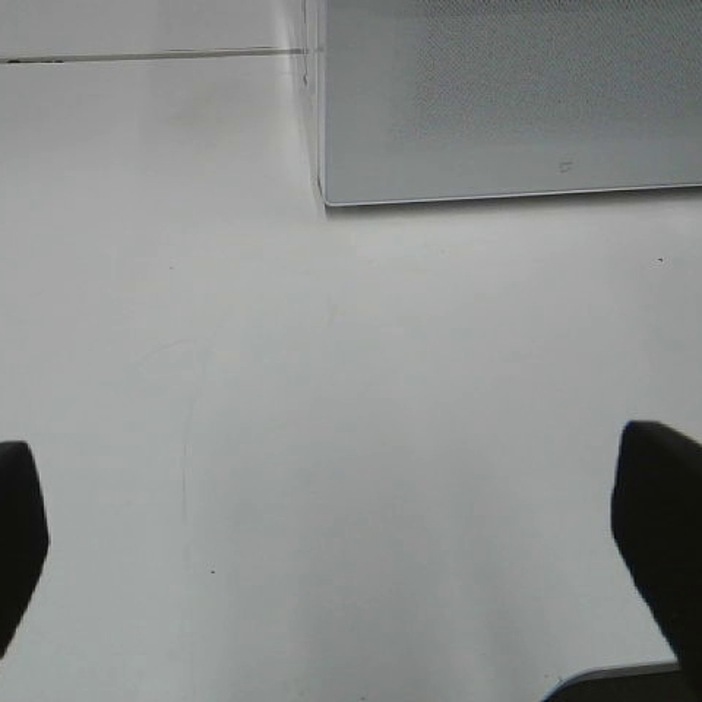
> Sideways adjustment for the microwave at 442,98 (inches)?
Right by 3.1 in.
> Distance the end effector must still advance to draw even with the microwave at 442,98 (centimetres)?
Approximately 38.7 cm.
